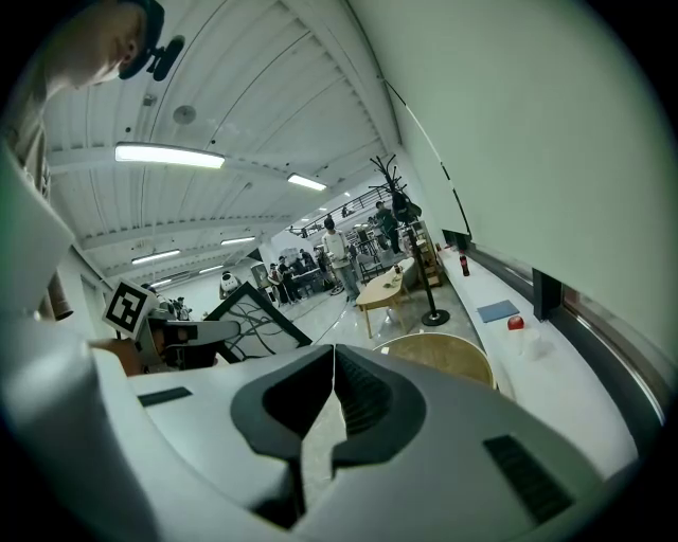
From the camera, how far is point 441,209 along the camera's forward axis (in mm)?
1875

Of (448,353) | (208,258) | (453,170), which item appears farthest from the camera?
(208,258)

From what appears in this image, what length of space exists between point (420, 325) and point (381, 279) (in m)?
0.802

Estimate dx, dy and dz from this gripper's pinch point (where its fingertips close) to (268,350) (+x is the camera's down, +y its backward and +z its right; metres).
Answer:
(0.072, -0.114, -0.098)

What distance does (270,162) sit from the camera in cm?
233.0

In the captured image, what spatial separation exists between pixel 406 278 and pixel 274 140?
290.8 cm

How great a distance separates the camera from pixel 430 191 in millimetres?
2073

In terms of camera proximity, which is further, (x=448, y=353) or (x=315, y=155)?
(x=315, y=155)

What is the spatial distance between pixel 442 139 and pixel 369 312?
222.2 cm

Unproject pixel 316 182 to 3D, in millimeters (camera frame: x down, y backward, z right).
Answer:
(-1794, -3078, -428)

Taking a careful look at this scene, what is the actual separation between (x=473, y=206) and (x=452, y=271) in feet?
2.845

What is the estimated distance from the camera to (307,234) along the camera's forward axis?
4.961m

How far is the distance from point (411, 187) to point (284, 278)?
4038mm

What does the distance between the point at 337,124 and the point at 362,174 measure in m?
2.136

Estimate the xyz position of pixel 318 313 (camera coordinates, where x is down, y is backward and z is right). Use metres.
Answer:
(0.921, -3.252, -0.386)

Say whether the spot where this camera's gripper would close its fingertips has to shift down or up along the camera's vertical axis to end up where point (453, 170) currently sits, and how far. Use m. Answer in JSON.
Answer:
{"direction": "up", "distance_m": 0.787}

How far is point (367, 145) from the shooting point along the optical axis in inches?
111.59

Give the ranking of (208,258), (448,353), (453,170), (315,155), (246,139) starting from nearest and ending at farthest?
1. (448,353)
2. (453,170)
3. (246,139)
4. (315,155)
5. (208,258)

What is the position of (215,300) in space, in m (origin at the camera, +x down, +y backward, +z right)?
(1.029, -4.608, -4.060)

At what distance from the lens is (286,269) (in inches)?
185.66

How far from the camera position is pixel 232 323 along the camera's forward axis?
20.4 centimetres

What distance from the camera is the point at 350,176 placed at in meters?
4.049

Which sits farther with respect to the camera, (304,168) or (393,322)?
(304,168)

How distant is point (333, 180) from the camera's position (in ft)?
12.882

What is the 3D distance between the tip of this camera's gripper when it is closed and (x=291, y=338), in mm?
152

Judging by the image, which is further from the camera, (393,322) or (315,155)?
(315,155)

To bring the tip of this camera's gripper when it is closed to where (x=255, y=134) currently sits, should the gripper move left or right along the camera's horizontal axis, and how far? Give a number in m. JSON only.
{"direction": "left", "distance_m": 1.070}
